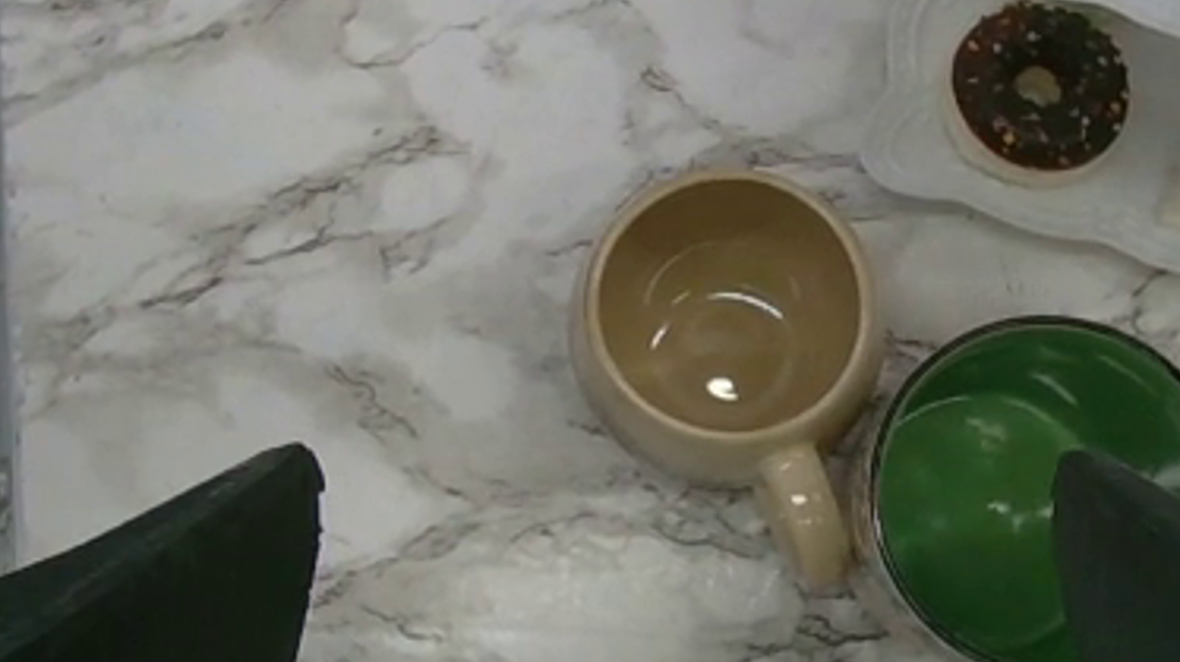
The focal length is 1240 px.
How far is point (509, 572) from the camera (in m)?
0.44
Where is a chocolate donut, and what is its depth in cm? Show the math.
Pixel: (1039, 83)
Edge pixels: (978, 25), (1103, 150)
Span in pixels = sqrt((1103 - 978)**2 + (150 - 25)**2) = 177 px
Physical span ~ 6.5 cm
Distance from the camera = focal length * physical span / span in pixels = 1240 * 6.5 / 177 = 45.5 cm
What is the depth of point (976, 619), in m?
0.42
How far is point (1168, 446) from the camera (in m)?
0.36
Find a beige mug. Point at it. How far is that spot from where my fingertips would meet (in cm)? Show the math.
Where the fingertips would meet: at (683, 478), depth ~ 14.9 cm
Beige mug: at (724, 338), depth ~ 44.3 cm
Forward = object depth - fingertip depth = 44.3 - 14.9 = 29.4 cm
Right of the fingertips ~ 0.1 cm
Down from the fingertips ~ -1.2 cm
Distance = sqrt(forward**2 + right**2 + down**2) = sqrt(29.4**2 + 0.1**2 + (-1.2)**2) = 29.4 cm
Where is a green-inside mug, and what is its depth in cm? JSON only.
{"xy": [963, 455], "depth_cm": 43.6}
